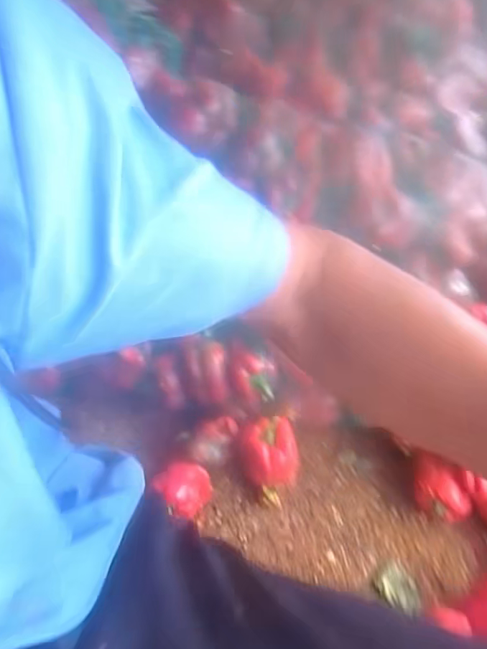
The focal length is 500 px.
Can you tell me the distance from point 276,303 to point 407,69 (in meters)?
0.98

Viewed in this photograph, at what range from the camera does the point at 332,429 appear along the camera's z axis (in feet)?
2.80

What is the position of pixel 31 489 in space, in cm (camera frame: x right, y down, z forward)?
(-11.0, 8.6, 26.5)

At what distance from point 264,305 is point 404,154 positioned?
73.4cm

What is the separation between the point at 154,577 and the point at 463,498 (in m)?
0.53

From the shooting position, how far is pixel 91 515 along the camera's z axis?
344 mm

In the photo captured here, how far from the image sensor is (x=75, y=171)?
0.639 ft

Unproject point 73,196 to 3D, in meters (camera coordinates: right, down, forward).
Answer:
(-0.066, -0.050, 0.196)

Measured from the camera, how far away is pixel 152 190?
0.21m

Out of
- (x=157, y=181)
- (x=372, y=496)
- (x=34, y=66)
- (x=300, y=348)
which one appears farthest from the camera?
(x=372, y=496)

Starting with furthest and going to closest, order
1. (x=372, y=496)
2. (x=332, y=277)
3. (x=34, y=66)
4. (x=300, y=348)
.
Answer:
(x=372, y=496) > (x=300, y=348) > (x=332, y=277) > (x=34, y=66)

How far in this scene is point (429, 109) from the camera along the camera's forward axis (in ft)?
3.57

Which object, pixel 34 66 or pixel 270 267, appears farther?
pixel 270 267

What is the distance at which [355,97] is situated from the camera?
3.661ft

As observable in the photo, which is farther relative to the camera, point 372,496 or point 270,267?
point 372,496

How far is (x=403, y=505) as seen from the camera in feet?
2.49

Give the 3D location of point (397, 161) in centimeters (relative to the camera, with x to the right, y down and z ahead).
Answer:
(27.9, -29.5, 87.6)

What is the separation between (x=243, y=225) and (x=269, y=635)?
0.24 metres

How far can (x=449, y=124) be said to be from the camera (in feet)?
3.46

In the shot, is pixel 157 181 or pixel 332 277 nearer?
pixel 157 181

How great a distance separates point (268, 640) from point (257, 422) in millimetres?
513

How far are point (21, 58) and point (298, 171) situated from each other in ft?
2.24

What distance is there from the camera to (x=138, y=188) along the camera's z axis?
0.21m
